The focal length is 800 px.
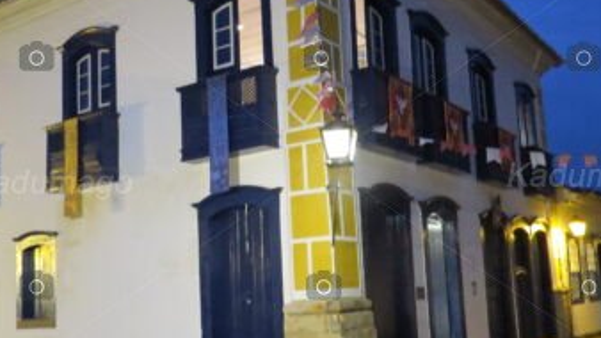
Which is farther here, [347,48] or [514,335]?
[514,335]

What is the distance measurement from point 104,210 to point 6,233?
8.32 ft

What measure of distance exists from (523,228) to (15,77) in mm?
10418

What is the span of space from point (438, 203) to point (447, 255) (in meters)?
1.05

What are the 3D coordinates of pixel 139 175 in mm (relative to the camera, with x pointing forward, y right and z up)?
(11804, -2362, -90)

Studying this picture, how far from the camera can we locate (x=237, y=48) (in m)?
11.1

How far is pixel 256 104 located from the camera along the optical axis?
10.6m

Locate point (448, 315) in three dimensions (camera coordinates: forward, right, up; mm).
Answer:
(13149, 2453, -2421)

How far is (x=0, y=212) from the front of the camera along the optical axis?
545 inches

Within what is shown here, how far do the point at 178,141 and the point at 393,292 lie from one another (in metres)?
3.75

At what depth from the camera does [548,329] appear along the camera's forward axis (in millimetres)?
17218

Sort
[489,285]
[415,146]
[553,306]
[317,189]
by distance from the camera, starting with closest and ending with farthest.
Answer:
[317,189] < [415,146] < [489,285] < [553,306]

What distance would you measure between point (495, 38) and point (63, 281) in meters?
10.0

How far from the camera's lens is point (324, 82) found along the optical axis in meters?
10.1

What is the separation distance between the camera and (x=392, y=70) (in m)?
12.0

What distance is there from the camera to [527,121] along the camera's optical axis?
1855 centimetres

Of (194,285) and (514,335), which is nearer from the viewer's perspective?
(194,285)

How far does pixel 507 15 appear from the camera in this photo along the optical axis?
16.7 m

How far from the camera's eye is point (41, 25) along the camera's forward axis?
1366 cm

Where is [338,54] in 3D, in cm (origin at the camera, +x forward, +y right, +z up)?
(1058, 51, 153)

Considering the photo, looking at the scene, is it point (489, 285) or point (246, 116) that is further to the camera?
point (489, 285)

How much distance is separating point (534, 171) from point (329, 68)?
8.70 m

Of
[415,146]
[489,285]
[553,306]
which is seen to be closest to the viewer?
[415,146]
